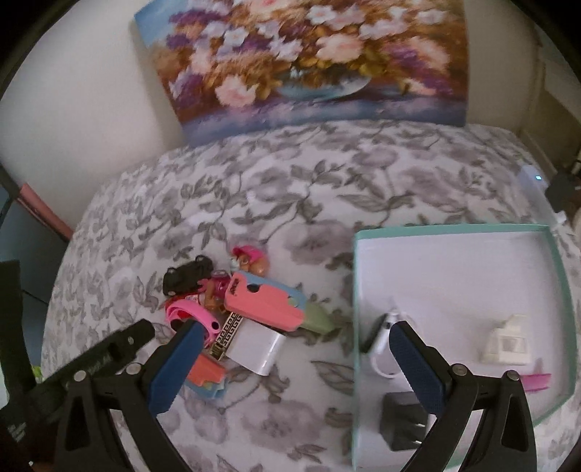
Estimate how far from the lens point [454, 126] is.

30.0 centimeters.

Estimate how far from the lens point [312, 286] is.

22.4 centimeters.

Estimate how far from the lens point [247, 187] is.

31.5 centimeters.

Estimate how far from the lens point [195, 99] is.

33.7 centimeters.

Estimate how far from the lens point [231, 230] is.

28.3 centimeters.

